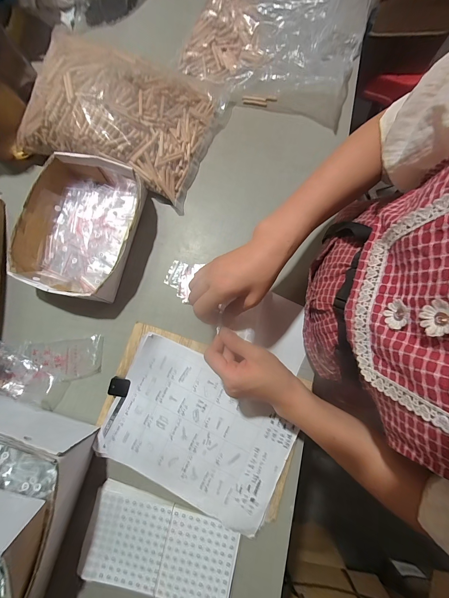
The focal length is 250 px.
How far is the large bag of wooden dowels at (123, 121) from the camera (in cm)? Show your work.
Edge pixels: (34, 84), (207, 153)
Real size ≈ 34.9 cm
Size in pixels = √((207 − 34)² + (153 − 84)²) = 186 px
Distance = focal length × real size ÷ size in pixels = 250 × 34.9 ÷ 186 = 46.9 cm
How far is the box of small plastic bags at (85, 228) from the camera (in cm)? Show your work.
Edge pixels: (97, 156), (55, 294)
Real size ≈ 25.6 cm
Size in pixels = √((97 − 55)² + (294 − 156)²) = 144 px
Distance = focal length × real size ÷ size in pixels = 250 × 25.6 ÷ 144 = 44.4 cm
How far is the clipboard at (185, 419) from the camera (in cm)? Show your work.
Edge pixels: (108, 401), (278, 499)
Real size ≈ 32.4 cm
Size in pixels = √((278 − 108)² + (499 − 401)²) = 196 px
Distance = focal length × real size ÷ size in pixels = 250 × 32.4 ÷ 196 = 41.3 cm
